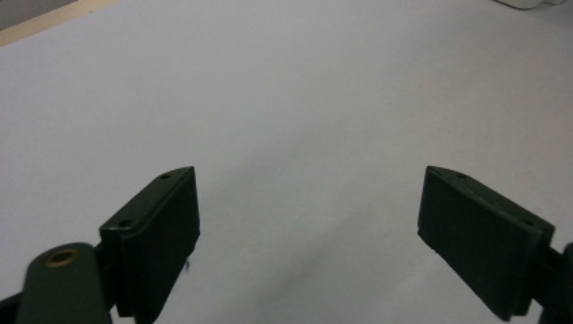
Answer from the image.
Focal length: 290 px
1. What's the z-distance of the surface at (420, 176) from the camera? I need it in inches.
6.7 inches
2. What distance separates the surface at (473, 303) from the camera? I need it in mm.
131 millimeters
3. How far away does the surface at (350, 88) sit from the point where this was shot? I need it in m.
0.218 meters
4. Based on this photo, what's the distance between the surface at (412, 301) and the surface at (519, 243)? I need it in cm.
8.5 centimeters
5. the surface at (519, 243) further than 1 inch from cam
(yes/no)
yes
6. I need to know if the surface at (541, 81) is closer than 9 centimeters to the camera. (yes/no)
no
